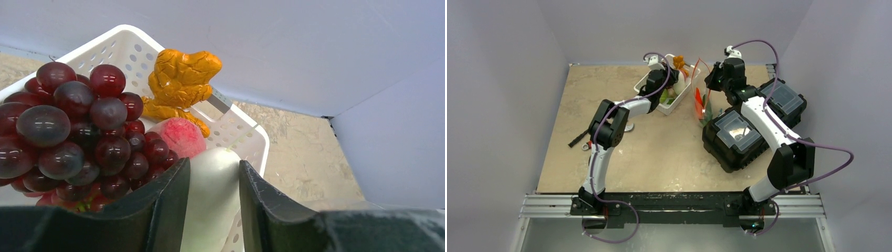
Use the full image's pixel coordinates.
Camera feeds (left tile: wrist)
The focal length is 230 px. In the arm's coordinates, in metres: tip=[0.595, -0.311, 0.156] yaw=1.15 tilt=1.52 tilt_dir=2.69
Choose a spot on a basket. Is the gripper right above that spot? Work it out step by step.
Basket: at (131, 47)
Going straight down, the gripper lands at: (214, 164)
Offset right in the image: about -0.074 m
Offset up in the image: about 0.142 m
Image right, in the arm's axes = (cos(yaw), sin(yaw)) = (cos(1.15), sin(1.15)) = (0.408, 0.913)
Image up, in the arm's axes = (-sin(yaw), cos(yaw)) = (-0.913, 0.408)
Move = offset right * image right + offset up * image up = -0.074 * (0.408, 0.913) + 0.142 * (-0.913, 0.408) = (-0.160, -0.010) m
Target = tip + move = (0.595, -0.311) + (-0.160, -0.010) = (0.435, -0.321) m
Length of the move = sqrt((-0.160)^2 + (-0.010)^2) = 0.160 m
Lined up (within 0.02 m)? 0.160 >= 0.02, so no
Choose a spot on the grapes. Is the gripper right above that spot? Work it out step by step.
Grapes: at (78, 126)
Going straight down, the gripper lands at: (214, 164)
Offset right in the image: about -0.080 m
Offset up in the image: about 0.005 m
Image right, in the arm's axes = (cos(yaw), sin(yaw)) = (cos(1.15), sin(1.15)) = (0.408, 0.913)
Image up, in the arm's axes = (-sin(yaw), cos(yaw)) = (-0.913, 0.408)
Move = offset right * image right + offset up * image up = -0.080 * (0.408, 0.913) + 0.005 * (-0.913, 0.408) = (-0.037, -0.071) m
Target = tip + move = (0.595, -0.311) + (-0.037, -0.071) = (0.558, -0.382) m
Length of the move = sqrt((-0.037)^2 + (-0.071)^2) = 0.080 m
Lined up (within 0.02 m)? 0.080 >= 0.02, so no
